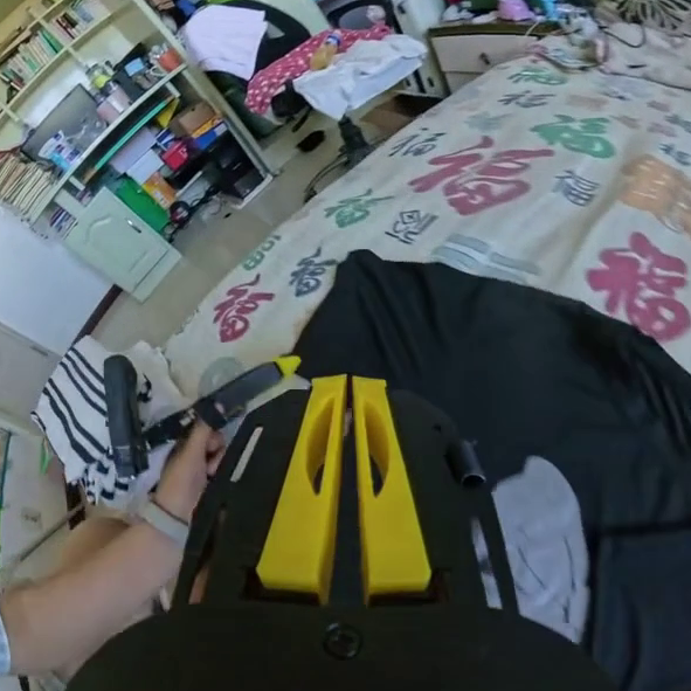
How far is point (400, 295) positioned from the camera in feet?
1.257

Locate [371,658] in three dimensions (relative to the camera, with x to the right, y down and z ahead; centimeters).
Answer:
(0.4, 4.8, 3.6)

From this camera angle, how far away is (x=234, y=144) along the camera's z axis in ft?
5.519

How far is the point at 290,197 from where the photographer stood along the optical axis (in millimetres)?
1721

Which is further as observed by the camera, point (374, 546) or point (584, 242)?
point (584, 242)

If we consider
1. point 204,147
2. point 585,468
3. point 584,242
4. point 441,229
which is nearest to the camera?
point 585,468

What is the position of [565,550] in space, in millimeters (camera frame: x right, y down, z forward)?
(174, 154, 189)

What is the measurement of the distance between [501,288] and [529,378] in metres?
0.110

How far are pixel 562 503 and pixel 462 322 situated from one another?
20.1 centimetres

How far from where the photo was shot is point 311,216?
1.885 feet

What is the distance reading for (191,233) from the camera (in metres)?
2.113

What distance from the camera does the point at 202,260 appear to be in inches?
71.11

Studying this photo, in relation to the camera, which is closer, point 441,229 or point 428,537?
point 428,537

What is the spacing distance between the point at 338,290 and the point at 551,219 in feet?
0.956

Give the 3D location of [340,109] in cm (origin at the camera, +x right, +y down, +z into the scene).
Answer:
(-1.5, -70.8, 85.5)

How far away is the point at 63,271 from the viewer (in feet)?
5.906

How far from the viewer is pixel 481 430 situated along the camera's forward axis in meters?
0.271

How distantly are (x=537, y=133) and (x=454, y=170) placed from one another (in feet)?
0.606

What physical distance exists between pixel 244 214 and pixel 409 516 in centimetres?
207.4

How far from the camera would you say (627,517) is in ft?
0.585

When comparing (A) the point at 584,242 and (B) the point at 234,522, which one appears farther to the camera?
(A) the point at 584,242

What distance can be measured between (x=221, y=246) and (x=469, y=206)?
5.472 ft

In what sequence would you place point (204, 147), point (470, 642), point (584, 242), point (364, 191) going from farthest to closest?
1. point (204, 147)
2. point (364, 191)
3. point (584, 242)
4. point (470, 642)
